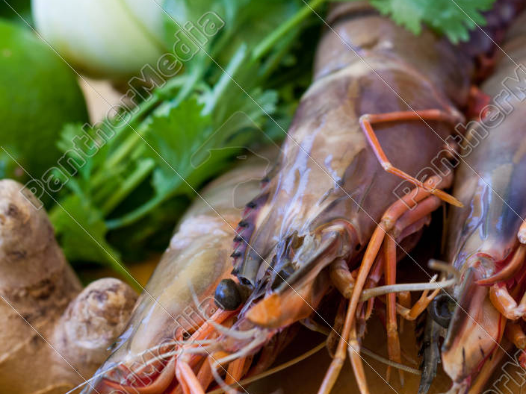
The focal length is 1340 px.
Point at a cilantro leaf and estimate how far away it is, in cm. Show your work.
Location: (437, 4)
Opposite edges: (372, 1), (492, 6)
Span in pixels = sqrt((492 - 372)^2 + (6 - 1)^2) = 120 px
Physical span: about 3.4 cm
Distance from the camera = focal length * physical span / span in pixels = 1340 * 3.4 / 120 = 38.0 cm
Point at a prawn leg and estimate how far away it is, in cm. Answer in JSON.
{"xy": [353, 301], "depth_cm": 31.2}
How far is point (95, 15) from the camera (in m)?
0.436
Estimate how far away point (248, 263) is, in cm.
32.5
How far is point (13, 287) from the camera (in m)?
0.357
